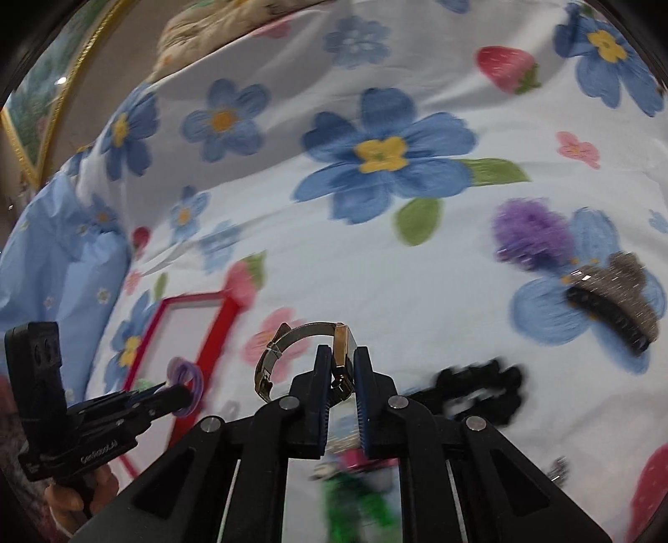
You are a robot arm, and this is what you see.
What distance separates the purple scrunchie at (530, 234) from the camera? About 16.7 centimetres
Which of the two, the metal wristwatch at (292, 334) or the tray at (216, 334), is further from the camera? The tray
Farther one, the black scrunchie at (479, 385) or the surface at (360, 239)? The surface at (360, 239)
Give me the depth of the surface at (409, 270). About 22.8 centimetres
